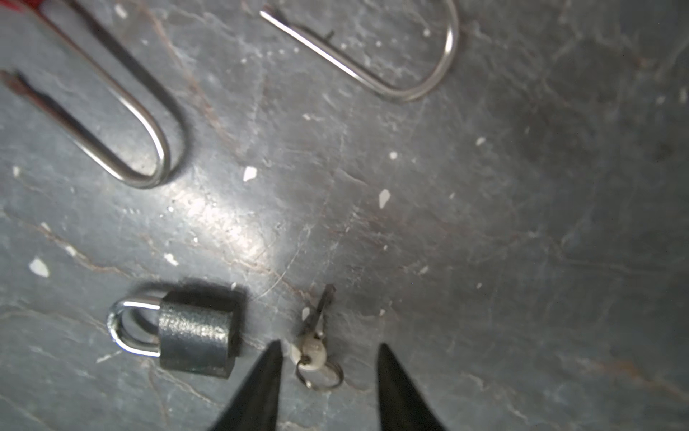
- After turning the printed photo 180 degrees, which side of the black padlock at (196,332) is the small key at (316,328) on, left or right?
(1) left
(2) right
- (1)
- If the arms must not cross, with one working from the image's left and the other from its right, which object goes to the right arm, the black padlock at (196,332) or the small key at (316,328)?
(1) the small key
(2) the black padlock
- (1)
